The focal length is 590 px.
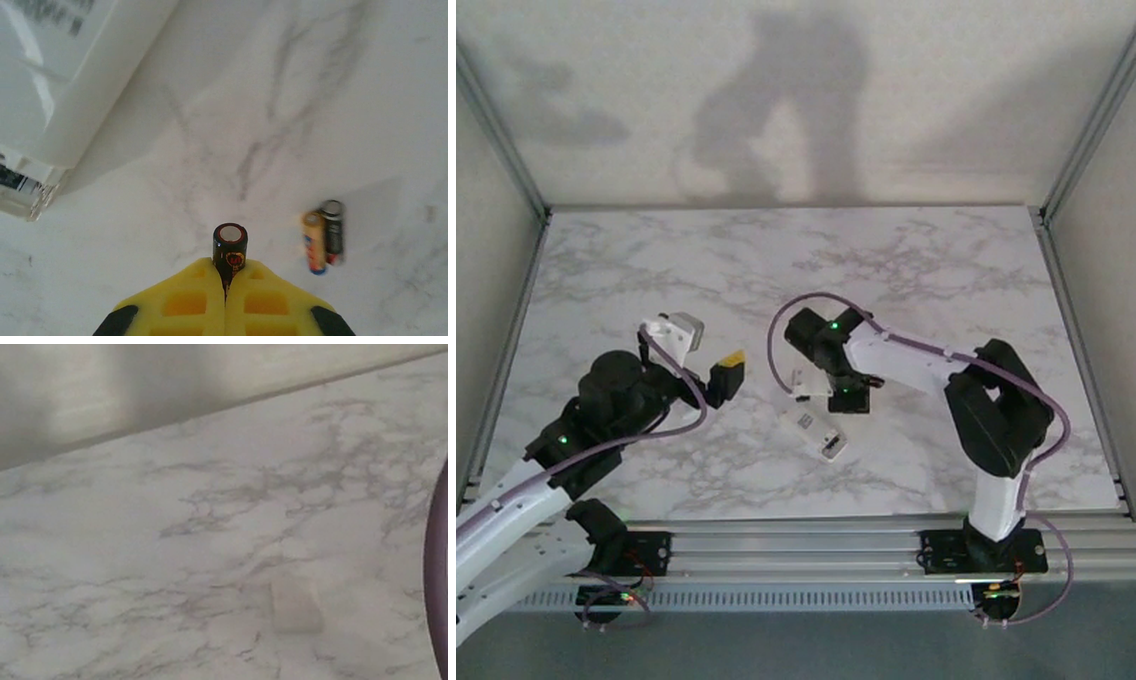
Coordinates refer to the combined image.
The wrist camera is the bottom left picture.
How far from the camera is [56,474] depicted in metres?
0.60

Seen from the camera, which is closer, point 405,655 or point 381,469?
point 405,655

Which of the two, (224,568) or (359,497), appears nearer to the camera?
(224,568)

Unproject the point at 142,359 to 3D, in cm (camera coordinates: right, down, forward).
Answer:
(-8.3, -15.7, 63.3)

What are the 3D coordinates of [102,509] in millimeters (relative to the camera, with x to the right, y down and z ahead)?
(-111, -2, 553)

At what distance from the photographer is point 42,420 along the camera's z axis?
0.62m

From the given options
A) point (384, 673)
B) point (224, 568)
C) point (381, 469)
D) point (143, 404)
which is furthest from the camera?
point (143, 404)

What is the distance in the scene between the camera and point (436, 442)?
643mm

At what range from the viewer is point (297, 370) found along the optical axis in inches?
29.15

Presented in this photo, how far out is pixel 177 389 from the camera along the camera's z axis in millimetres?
673

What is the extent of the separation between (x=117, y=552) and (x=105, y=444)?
0.17 meters

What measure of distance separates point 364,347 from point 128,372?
1.066 ft

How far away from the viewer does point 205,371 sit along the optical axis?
67.7cm

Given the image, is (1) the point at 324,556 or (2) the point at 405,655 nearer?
(2) the point at 405,655

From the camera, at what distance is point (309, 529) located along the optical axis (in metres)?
0.53

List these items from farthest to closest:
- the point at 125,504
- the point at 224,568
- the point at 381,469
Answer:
the point at 381,469 → the point at 125,504 → the point at 224,568

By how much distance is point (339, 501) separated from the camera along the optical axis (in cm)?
55.9

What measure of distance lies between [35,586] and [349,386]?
467mm

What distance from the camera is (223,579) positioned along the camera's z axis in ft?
1.57

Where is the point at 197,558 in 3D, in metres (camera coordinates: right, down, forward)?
(-0.021, 0.040, 0.500)

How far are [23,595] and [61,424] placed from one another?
22.3 centimetres

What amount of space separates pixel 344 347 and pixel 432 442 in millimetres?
192

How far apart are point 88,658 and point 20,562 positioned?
12.3 centimetres
